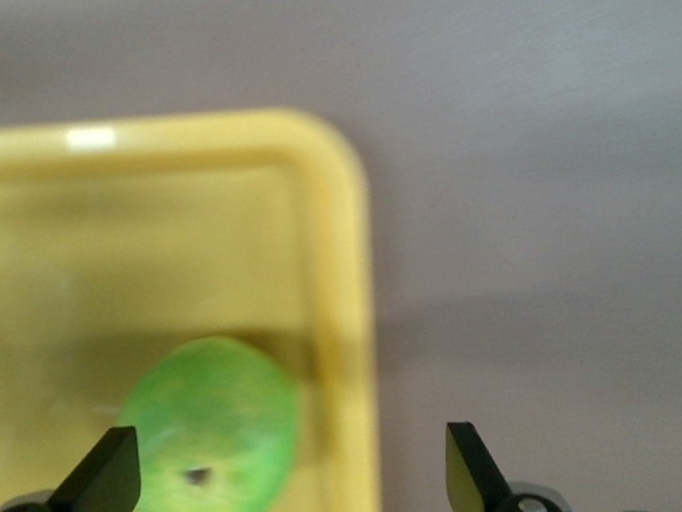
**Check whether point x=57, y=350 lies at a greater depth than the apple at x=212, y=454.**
Yes.

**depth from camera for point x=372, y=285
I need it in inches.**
Maybe 10.0 inches.

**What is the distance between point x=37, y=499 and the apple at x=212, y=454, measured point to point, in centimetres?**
Straight line: 8.6 centimetres.

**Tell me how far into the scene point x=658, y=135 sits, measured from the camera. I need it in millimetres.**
235 millimetres, roughly.

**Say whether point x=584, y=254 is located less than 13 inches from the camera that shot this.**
Yes.

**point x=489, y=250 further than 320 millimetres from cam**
No.

